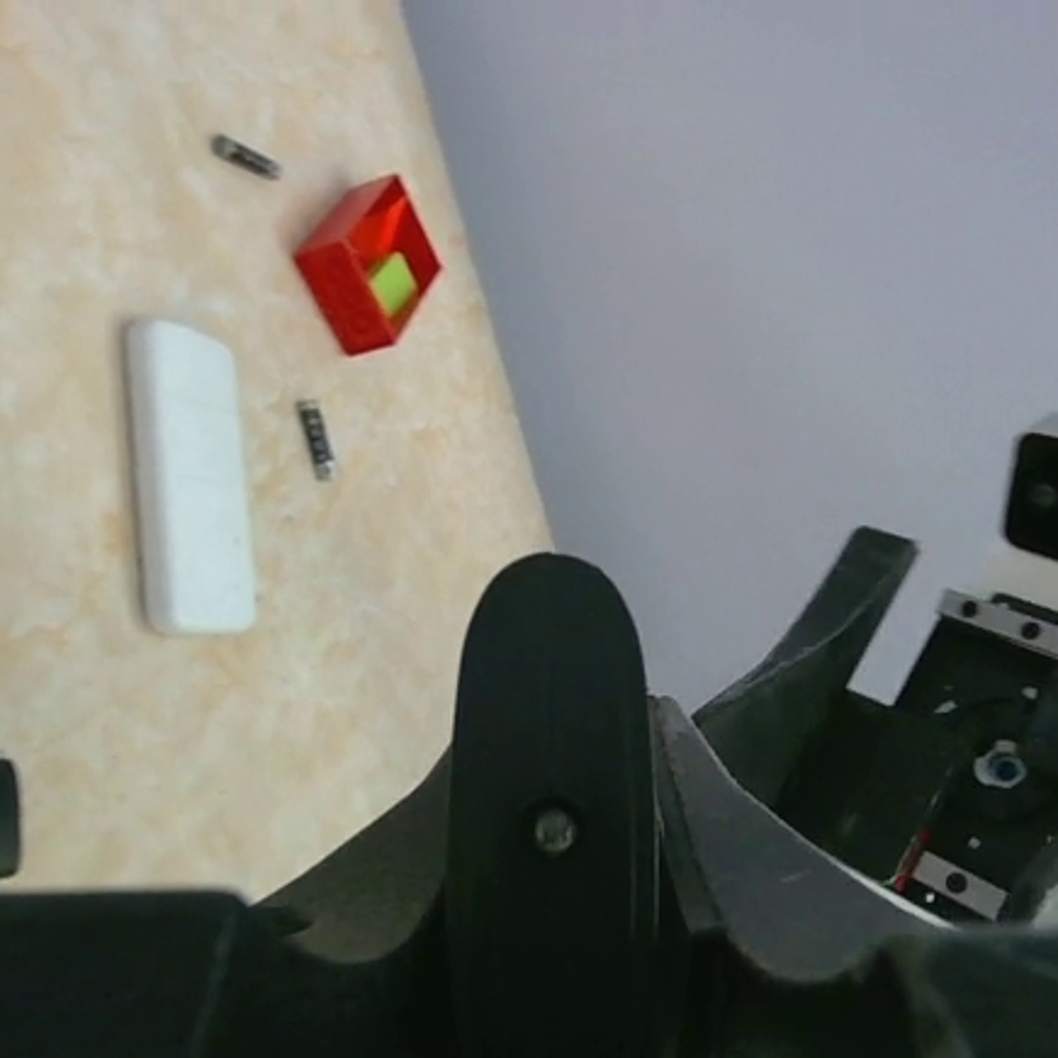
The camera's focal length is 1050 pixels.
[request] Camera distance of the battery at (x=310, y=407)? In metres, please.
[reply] 0.554 m
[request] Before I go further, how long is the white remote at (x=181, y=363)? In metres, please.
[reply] 0.134 m
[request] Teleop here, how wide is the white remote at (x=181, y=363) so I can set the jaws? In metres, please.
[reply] 0.050 m
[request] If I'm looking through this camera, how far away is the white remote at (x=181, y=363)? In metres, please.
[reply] 0.446 m
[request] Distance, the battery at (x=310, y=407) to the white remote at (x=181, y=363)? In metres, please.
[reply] 0.112 m
